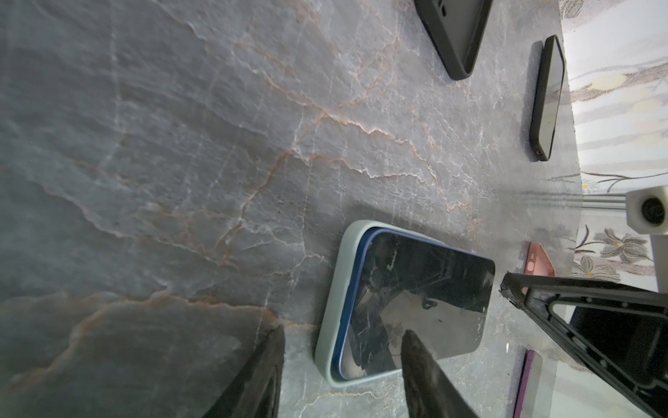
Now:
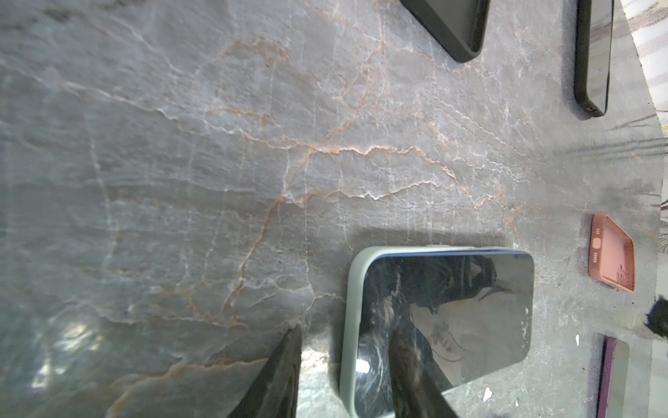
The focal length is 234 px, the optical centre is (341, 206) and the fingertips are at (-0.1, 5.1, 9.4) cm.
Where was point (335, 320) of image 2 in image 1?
[320, 283]
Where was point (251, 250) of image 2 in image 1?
[254, 193]
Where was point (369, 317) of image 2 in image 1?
[365, 284]
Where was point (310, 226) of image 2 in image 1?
[312, 186]
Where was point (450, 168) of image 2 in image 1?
[433, 168]
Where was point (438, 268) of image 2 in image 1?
[427, 254]
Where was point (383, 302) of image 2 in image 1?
[377, 273]
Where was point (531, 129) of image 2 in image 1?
[496, 155]
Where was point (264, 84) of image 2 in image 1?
[292, 37]
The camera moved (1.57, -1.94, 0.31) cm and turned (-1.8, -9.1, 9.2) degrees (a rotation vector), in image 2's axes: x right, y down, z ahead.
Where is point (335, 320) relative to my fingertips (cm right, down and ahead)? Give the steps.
In image 1: (320, 283)
Lens distortion: small
With the camera's turn undone = (320, 283) rotated by (1.8, 9.1, -9.2) degrees = (369, 275)
Parallax in y = 275 - 320 = -45 px
Pixels from centre = 275 - 206 = 69 px
Depth = (focal length * move down - pixels from centre * move ahead) / parallax = (234 * (-1.94) - 69 * 0.31) / (-45) = (-453.96 - 21.39) / (-45) = -475.35 / (-45) = 10.6 cm
Right of the camera: about -0.3 cm
Down from the camera: about 4.9 cm
Offset = (right, down, depth) - fingertips = (-0.3, 4.9, 10.6) - (-0.1, 5.1, 9.4) = (-0.2, -0.2, 1.2) cm
Would closing now pinch that exact spot? maybe
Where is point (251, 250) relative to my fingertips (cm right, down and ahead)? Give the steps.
In image 1: (254, 193)
Lens distortion: small
With the camera's turn undone = (254, 193) rotated by (1.8, 9.1, -9.2) degrees = (293, 197)
Parallax in y = 197 - 250 = -53 px
Pixels from centre = 197 - 206 = -9 px
Depth = (focal length * move down - pixels from centre * move ahead) / parallax = (234 * (-1.94) - (-9) * 0.31) / (-53) = (-453.96 - (-2.79)) / (-53) = -451.17 / (-53) = 8.5 cm
Right of the camera = (x - centre x) * depth / focal length = (251 - 341) * 8.5 / 234 = -3.3 cm
Down from the camera = (y - centre y) * depth / focal length = (250 - 206) * 8.5 / 234 = 1.6 cm
Offset = (right, down, depth) - fingertips = (-3.3, 1.6, 8.5) - (-0.1, 5.1, 9.4) = (-3.2, -3.5, -0.9) cm
Would closing now pinch that exact spot? no
